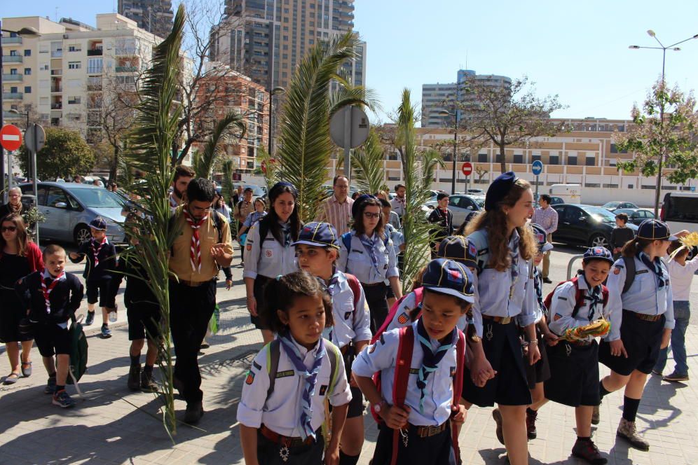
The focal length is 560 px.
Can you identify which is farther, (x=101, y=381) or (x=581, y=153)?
(x=581, y=153)

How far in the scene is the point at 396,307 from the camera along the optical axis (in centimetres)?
298

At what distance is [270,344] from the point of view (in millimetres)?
2518

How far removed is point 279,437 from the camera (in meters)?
2.49

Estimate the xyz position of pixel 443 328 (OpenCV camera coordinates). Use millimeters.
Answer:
(417, 423, 2495)

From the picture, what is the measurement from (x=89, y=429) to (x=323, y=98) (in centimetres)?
404

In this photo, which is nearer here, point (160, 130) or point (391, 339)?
point (391, 339)

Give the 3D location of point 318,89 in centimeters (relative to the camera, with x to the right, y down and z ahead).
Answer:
(-34, -161, 638)

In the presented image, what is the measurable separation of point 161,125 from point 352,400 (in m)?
2.31

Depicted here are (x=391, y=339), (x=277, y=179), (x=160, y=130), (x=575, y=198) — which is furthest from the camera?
(x=575, y=198)

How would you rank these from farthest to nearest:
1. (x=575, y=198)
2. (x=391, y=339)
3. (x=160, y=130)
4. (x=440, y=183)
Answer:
(x=440, y=183) → (x=575, y=198) → (x=160, y=130) → (x=391, y=339)

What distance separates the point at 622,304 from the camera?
4.51m

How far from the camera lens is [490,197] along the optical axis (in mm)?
3536

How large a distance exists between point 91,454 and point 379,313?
2.40 m

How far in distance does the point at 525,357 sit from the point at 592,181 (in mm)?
67142

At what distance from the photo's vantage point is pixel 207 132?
1998 centimetres

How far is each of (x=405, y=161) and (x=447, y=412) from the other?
5.06 m

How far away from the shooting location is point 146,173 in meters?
4.07

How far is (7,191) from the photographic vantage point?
444 inches

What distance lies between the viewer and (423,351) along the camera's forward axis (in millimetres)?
2521

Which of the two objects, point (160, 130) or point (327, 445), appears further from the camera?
point (160, 130)

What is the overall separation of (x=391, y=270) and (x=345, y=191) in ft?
7.18

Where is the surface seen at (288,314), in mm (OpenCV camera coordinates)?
(-273, 368, 2541)
